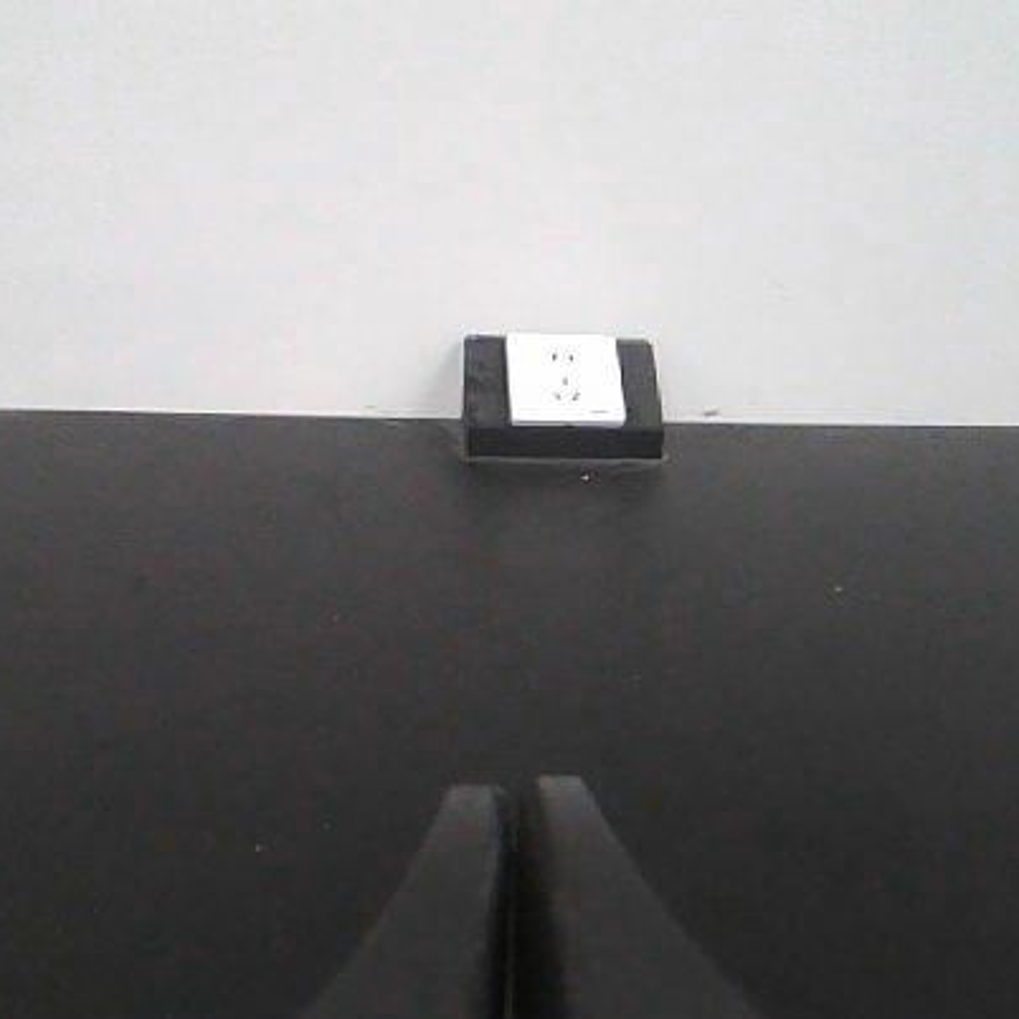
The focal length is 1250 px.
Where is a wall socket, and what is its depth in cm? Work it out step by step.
Position in the image: (566, 381)
Edges: (510, 380), (622, 380)
Size in the image = 622 - 510 = 112 px
Actual size: about 8.4 cm
Depth = focal length * actual size / size in the image = 1250 * 8.4 / 112 = 93.8 cm
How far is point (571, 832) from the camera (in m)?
0.11
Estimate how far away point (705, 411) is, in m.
1.01
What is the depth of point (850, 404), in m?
1.01
